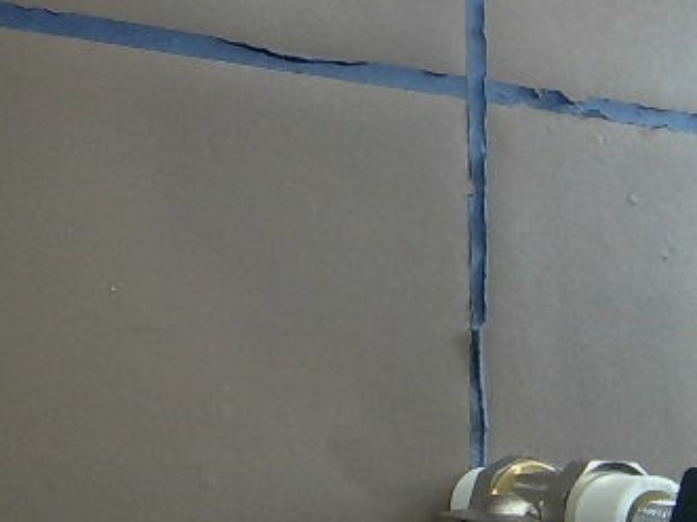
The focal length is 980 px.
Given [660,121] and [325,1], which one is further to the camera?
[660,121]

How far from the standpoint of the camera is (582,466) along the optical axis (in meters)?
0.339

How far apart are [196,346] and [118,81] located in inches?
4.17

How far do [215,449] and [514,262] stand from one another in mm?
156

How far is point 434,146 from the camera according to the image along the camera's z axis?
16.72 inches

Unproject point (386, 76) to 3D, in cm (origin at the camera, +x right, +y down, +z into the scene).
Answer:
(1.5, -7.7, 42.1)

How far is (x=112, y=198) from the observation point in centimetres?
36.2

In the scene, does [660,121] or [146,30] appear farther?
[660,121]

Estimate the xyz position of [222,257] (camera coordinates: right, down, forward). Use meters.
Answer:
(-0.049, -0.001, 0.376)

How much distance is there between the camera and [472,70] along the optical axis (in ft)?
1.442

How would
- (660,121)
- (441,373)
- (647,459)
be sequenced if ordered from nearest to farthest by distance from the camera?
1. (441,373)
2. (647,459)
3. (660,121)

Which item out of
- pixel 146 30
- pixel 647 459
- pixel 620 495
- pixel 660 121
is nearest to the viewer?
pixel 620 495

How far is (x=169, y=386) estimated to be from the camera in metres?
0.359

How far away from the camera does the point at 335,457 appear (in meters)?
0.382

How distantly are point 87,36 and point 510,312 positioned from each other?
0.208 metres

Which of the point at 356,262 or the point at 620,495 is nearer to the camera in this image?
the point at 620,495

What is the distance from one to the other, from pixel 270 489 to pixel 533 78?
0.714ft

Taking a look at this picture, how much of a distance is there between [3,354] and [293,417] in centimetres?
11.3

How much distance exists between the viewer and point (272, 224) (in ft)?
1.271

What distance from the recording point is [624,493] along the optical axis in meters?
0.319

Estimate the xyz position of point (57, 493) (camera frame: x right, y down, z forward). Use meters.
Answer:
(-0.102, 0.082, 0.335)

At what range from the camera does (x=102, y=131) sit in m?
0.364

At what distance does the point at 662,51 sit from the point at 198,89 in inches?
9.09
